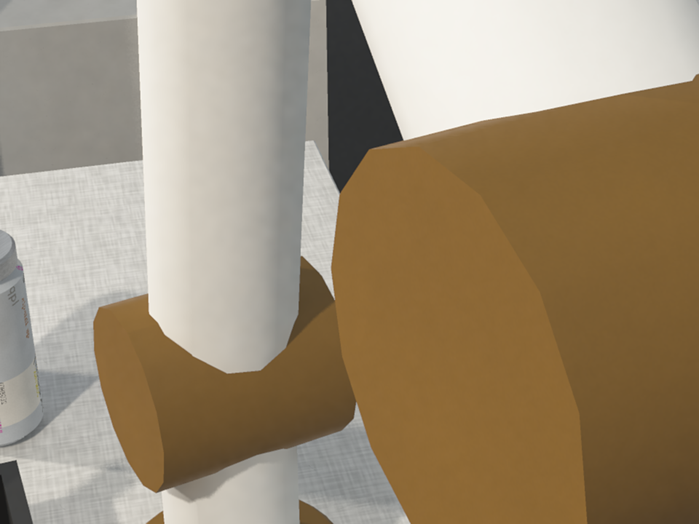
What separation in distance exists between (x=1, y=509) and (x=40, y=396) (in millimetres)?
147

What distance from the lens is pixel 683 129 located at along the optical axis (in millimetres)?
292

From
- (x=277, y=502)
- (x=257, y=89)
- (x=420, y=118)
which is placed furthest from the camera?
(x=277, y=502)

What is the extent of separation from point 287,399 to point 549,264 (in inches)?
19.49

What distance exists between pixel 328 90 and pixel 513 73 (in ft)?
8.988

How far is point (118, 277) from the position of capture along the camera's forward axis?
1169 mm

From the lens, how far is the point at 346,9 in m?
3.393

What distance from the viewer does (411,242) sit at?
300 mm

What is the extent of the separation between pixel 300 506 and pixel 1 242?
0.252 meters

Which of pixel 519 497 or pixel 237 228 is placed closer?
pixel 519 497

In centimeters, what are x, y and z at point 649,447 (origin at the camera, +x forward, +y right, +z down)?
(26.8, 5.3, 3.3)

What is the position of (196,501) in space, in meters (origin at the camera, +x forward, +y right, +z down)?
(0.785, -0.079, 0.124)

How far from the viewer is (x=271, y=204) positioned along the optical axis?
0.682m

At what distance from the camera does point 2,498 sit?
2.834 ft

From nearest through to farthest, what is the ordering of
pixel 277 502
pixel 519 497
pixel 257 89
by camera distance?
pixel 519 497
pixel 257 89
pixel 277 502

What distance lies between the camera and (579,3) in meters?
0.316

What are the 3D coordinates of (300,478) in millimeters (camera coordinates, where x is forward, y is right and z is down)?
(965, -31, 138)

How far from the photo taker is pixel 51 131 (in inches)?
91.38

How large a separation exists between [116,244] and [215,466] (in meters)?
0.484

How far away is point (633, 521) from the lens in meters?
0.274

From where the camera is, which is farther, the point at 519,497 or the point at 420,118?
the point at 420,118

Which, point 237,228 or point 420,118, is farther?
point 237,228

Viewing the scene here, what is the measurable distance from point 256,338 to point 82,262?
492mm
